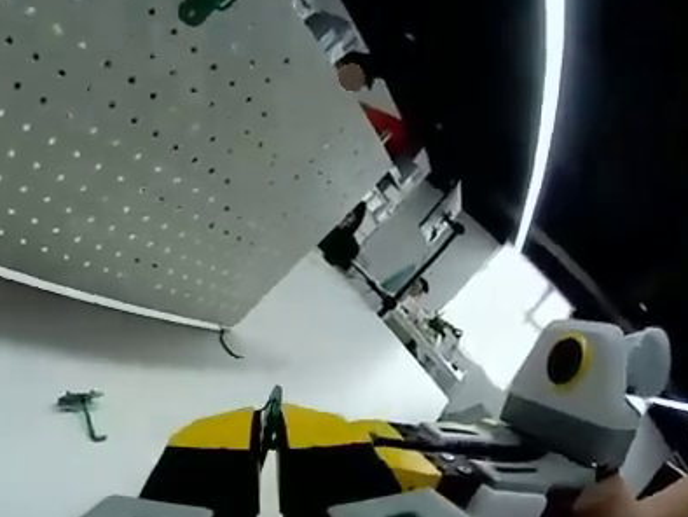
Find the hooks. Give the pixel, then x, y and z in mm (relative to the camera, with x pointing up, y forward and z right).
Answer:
(203, 2), at (198, 219, -98)

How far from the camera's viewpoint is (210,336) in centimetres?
51.4

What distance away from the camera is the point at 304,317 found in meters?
0.966

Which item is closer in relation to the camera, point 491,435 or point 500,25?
point 491,435

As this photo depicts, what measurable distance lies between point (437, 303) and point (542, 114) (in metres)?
3.400

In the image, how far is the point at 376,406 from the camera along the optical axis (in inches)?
33.96

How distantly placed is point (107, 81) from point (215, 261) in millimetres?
265

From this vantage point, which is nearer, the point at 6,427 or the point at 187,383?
the point at 6,427

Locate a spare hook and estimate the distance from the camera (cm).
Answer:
(81,407), 23.6 cm

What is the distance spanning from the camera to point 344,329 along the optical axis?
1.208m

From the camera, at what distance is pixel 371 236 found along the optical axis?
207.10 inches

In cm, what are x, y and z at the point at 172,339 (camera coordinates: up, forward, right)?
(-10.8, 43.0, -21.6)

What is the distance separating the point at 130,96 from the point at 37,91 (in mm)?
77

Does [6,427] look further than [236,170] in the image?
No

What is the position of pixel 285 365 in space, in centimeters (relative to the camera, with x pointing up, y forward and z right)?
(-19.6, 64.6, -10.1)

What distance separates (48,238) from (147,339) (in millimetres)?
177

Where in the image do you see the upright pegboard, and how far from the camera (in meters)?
(53, 60), 0.171 meters

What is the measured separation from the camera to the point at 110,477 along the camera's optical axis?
210 mm

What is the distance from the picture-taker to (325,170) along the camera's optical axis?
1.485ft

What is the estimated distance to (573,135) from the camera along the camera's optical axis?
273.3 centimetres
